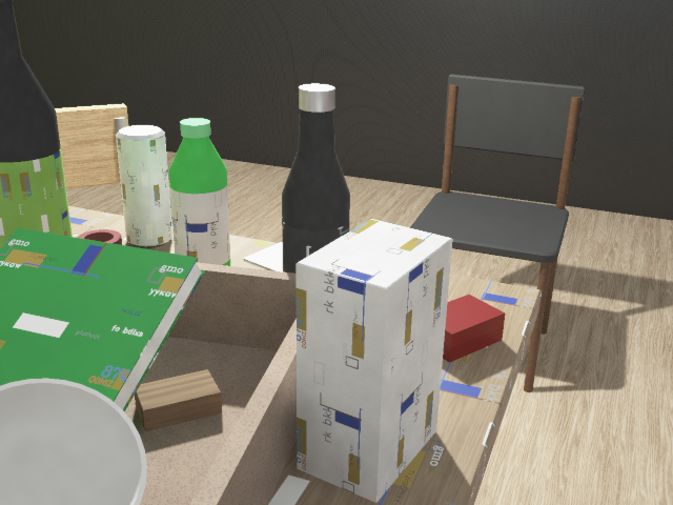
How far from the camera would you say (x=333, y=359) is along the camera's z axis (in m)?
0.497

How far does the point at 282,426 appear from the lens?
21.13 inches

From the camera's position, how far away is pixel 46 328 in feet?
1.768

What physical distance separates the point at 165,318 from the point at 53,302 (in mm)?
88

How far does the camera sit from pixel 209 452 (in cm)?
56.4

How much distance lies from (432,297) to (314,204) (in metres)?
0.169

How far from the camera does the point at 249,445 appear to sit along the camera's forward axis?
0.463 m

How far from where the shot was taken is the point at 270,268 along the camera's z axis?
0.856 metres

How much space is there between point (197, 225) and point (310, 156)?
20.3 cm

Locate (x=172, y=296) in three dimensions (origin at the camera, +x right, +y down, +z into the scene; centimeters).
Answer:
(-11.2, 3.0, 53.5)

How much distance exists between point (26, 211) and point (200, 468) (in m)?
0.321

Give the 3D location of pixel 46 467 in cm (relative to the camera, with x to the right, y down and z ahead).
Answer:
(-16.7, 12.4, 45.3)

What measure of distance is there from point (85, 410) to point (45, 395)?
0.081ft

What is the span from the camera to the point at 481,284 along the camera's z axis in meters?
0.833

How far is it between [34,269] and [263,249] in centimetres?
35.2

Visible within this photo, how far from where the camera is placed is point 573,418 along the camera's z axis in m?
2.200

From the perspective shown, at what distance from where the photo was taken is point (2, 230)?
731mm

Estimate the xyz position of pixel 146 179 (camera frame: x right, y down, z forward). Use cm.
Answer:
(-21.1, -8.1, 87.0)
